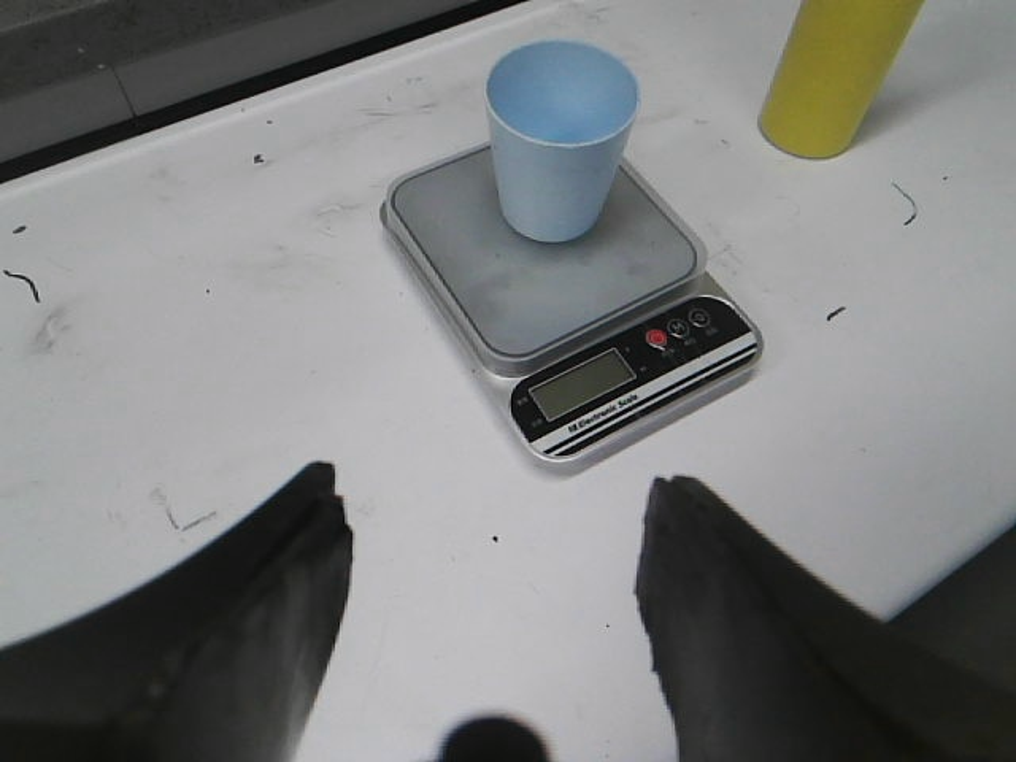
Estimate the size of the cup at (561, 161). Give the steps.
Actual span ~ 10.1 cm
Endpoints: (561, 40), (561, 240)
Apparent span = 240 - 40 = 200 px
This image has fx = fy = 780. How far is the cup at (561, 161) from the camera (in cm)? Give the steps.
Distance from the camera = focal length * actual span / apparent span = 780 * 10.1 / 200 = 39.4 cm
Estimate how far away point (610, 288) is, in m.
0.416
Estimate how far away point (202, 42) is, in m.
0.500
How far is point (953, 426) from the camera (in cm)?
41.6
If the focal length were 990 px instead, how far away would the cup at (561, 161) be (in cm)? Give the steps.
Distance from the camera = focal length * actual span / apparent span = 990 * 10.1 / 200 = 50.0 cm
